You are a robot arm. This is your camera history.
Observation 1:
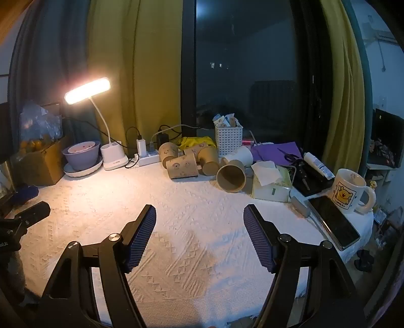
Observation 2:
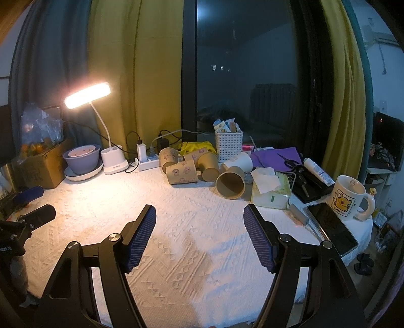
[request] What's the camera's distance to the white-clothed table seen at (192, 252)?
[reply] 24.2 cm
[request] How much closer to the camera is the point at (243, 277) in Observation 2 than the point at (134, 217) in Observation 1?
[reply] 11.4 cm
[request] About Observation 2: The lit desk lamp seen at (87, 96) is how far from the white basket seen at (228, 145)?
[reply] 51.2 cm
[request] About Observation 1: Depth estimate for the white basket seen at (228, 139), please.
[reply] 56.4 cm
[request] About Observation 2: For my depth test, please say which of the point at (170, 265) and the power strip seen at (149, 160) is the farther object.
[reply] the power strip seen at (149, 160)
